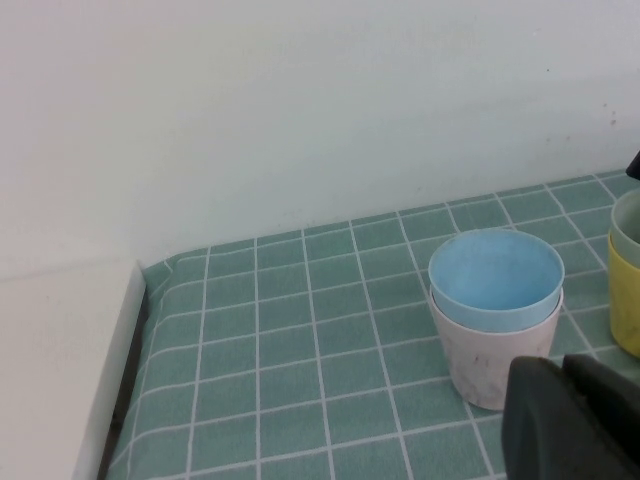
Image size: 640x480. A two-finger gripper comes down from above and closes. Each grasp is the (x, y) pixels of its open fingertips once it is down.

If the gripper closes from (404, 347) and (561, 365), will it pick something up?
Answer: No

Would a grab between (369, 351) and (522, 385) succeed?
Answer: No

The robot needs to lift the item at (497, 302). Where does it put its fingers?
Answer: [[422, 300], [570, 303]]

